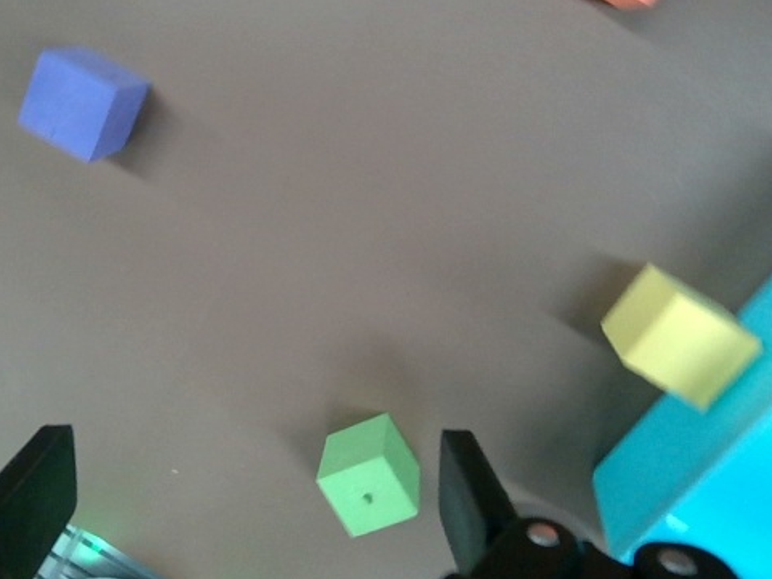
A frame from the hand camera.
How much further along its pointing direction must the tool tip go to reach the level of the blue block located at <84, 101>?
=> It's 29.3 cm.
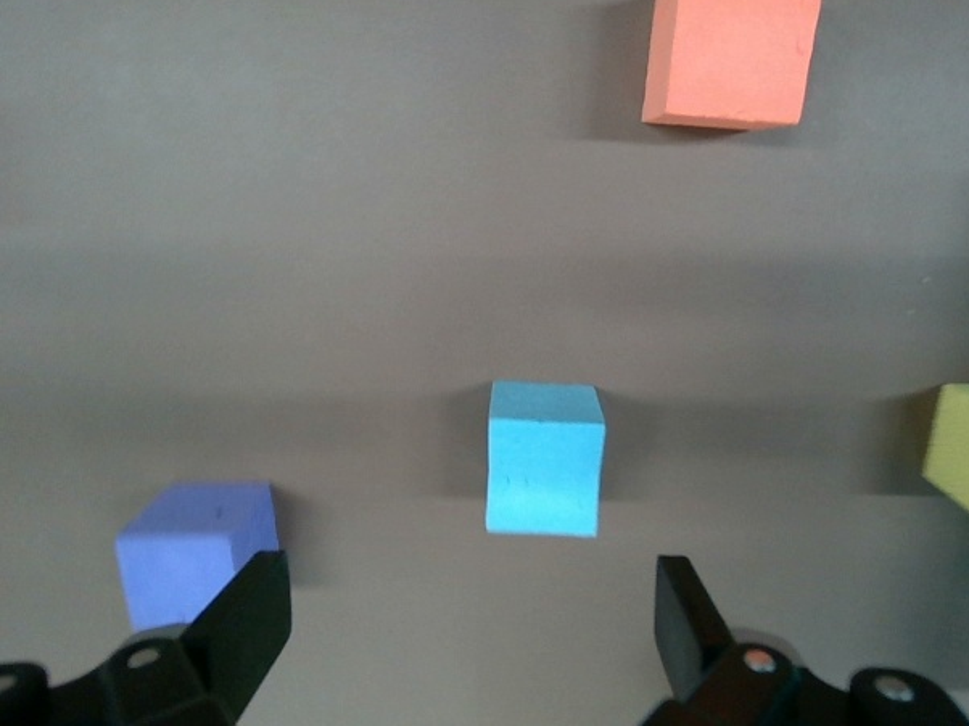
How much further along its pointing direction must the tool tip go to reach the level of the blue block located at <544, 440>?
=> It's 14.5 cm.
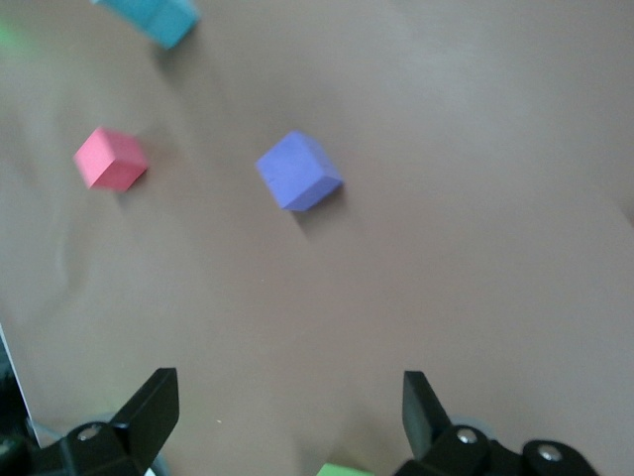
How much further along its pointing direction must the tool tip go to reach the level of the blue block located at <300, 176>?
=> It's 25.1 cm.
